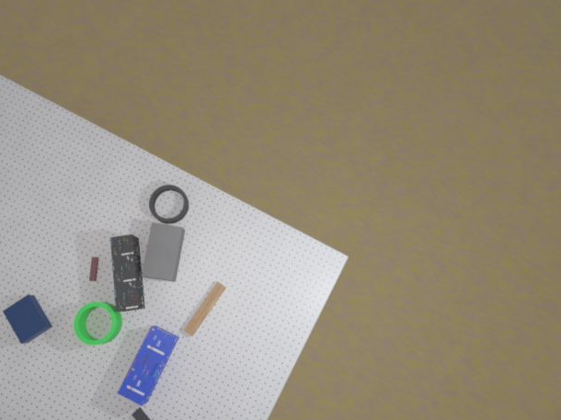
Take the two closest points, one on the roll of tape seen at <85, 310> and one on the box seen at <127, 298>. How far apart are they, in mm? 8
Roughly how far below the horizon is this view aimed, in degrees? 77
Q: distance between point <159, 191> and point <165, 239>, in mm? 127
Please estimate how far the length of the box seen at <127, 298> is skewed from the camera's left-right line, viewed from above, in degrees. 81
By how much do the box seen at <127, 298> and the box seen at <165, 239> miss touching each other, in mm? 8
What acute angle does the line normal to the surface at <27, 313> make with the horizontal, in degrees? 90
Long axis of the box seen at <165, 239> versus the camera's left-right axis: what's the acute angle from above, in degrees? 82
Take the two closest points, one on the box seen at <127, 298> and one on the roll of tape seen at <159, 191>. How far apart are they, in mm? 64
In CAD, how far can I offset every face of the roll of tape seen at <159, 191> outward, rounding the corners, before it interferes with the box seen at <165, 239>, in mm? 9
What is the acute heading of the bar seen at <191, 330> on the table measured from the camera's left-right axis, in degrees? 56
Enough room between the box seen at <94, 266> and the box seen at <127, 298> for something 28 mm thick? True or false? true
